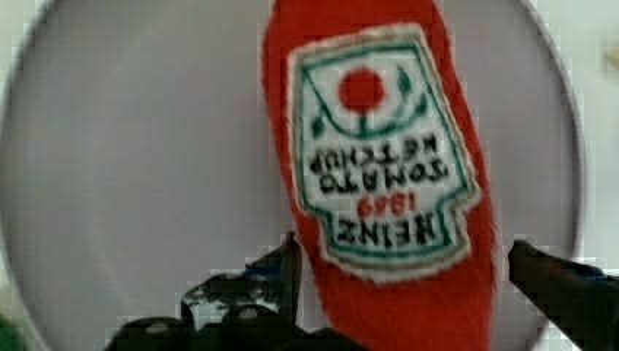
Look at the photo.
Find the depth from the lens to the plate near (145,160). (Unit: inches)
About 7.9 in from the camera.

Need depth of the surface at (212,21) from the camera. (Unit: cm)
Approximately 18.9 cm.

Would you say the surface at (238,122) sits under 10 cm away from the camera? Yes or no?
no

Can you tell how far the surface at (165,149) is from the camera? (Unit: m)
Roughly 0.200 m.

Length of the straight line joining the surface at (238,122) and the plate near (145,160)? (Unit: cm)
Approximately 4.5 cm.

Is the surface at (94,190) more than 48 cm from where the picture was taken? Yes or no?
no

